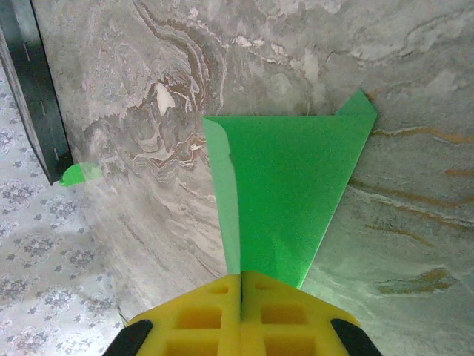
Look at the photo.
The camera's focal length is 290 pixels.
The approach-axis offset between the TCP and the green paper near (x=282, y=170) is 0.01 m.
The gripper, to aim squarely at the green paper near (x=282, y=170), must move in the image up.
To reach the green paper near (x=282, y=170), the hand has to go right.
